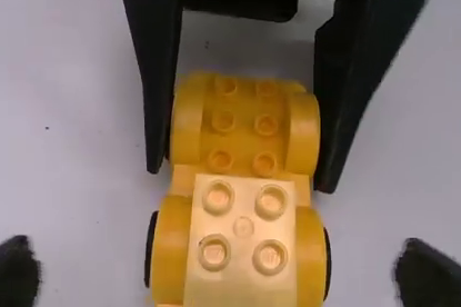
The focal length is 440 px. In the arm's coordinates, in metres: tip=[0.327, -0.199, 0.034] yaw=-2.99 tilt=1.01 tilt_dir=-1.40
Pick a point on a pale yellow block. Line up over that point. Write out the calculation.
Pale yellow block: pixel (241, 264)
Spot straight below the gripper: (219, 289)
Gap right in the image: about 0.007 m
Gap up in the image: about 0.006 m
Image right, in the arm's axes = (cos(yaw), sin(yaw)) = (cos(-2.99), sin(-2.99)) = (-0.989, -0.151)
Image up, in the arm's axes = (-sin(yaw), cos(yaw)) = (0.151, -0.989)
Move = gap right * image right + gap up * image up = 0.007 * (-0.989, -0.151) + 0.006 * (0.151, -0.989) = (-0.006, -0.007) m
Goal = tip + move = (0.327, -0.199) + (-0.006, -0.007) = (0.321, -0.206) m
Length of the move = sqrt((-0.006)^2 + (-0.007)^2) = 0.009 m
Lined up before the move (within 0.02 m)? 0.009 < 0.02, so yes
